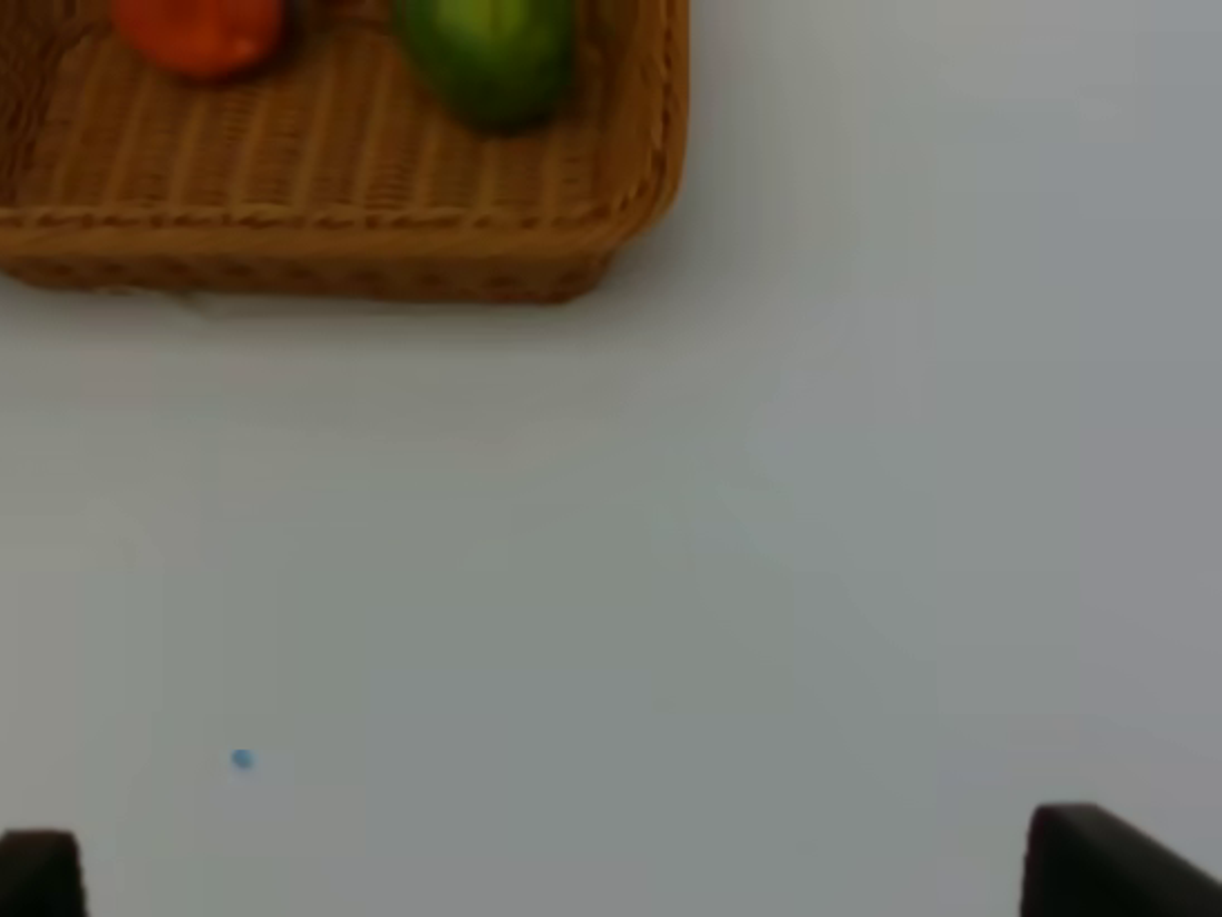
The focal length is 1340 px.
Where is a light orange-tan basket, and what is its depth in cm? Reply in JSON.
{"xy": [21, 146], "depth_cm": 54.9}
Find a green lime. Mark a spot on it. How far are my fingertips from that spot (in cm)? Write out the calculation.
Where the fingertips would meet: pixel (558, 890), depth ≈ 12.0 cm
Green lime: pixel (496, 56), depth ≈ 49.6 cm
Forward = object depth − fingertip depth = 49.6 − 12.0 = 37.6 cm
Right of the fingertips ≈ -0.8 cm
Down from the fingertips ≈ -21.0 cm
Straight-line distance = √(forward² + right² + down²) = √(37.6² + (-0.8)² + (-21.0)²) = 43.1 cm
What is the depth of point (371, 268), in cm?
48.2
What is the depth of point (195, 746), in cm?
43.0
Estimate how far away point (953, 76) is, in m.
0.54
